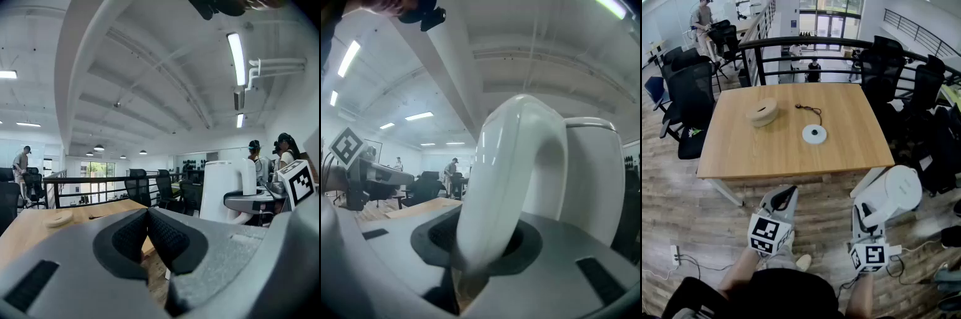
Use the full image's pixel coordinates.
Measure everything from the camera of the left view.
the point at column 93, row 118 depth from viewpoint - 3.65 metres
the point at column 112, row 83 camera depth - 2.12 metres
Euclidean the point at column 179, row 122–the point at column 112, row 120 - 3.36 metres
the point at column 112, row 120 distance from lens - 4.10 metres
the point at column 179, row 122 depth value - 4.48 metres
the point at column 200, row 107 observed depth - 3.14 metres
the point at column 187, row 199 or the point at column 225, row 129 in front - the point at column 187, row 199
